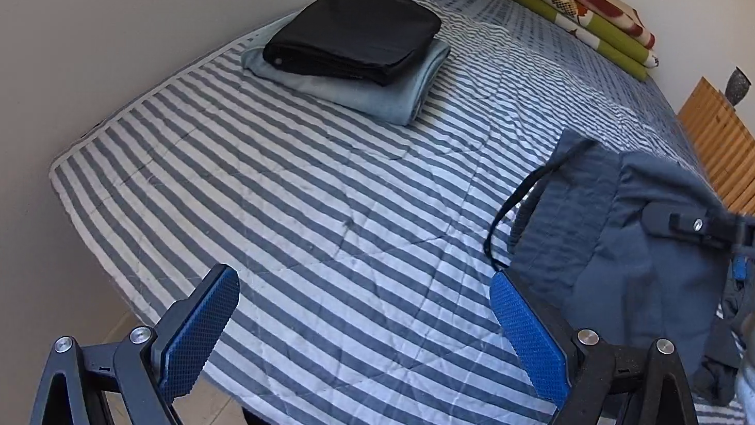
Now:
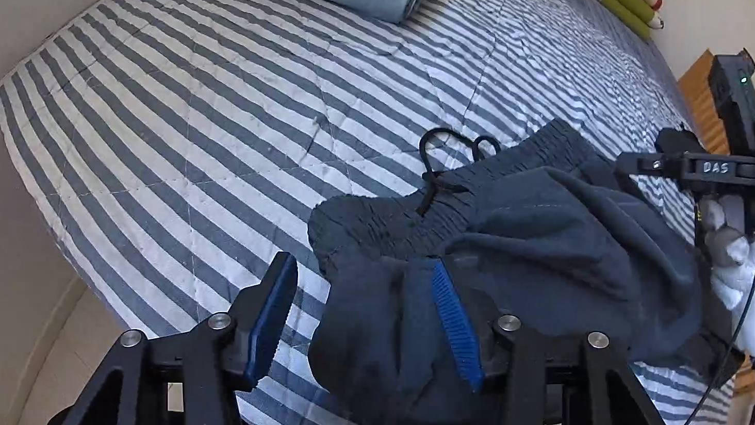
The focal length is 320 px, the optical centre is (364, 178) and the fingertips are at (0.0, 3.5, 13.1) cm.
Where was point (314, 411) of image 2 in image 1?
out of view
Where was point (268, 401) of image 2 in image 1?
[318, 423]
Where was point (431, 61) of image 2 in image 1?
[434, 160]
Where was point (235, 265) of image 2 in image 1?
[291, 332]
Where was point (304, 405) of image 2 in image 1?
out of view
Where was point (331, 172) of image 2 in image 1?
[358, 263]
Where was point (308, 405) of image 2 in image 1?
out of view
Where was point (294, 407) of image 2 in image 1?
out of view
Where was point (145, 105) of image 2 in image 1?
[205, 207]
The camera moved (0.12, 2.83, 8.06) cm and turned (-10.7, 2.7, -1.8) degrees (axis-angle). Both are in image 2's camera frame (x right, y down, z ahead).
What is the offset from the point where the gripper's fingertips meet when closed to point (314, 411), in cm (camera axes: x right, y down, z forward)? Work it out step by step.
Same point in image 1: out of view, so can't triangulate
Depth by eye ≈ 14.0 cm
Right of the camera ≈ -2.8 cm
Down from the camera ≈ 12.8 cm
Offset = (right, down, depth) - fingertips = (-2.8, 12.8, 14.0) - (0.0, 3.5, 13.1) = (-2.8, 9.3, 0.9) cm
Between the fingers? no
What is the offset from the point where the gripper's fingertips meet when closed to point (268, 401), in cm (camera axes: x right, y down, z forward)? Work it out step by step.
Same point in image 1: (318, 423)
Lens distortion: too large to triangulate
Depth by eye ≈ 13.7 cm
Right of the camera ≈ -5.2 cm
Down from the camera ≈ 12.1 cm
Offset = (right, down, depth) - fingertips = (-5.2, 12.1, 13.7) - (0.0, 3.5, 13.1) = (-5.2, 8.6, 0.6) cm
Between the fingers? no
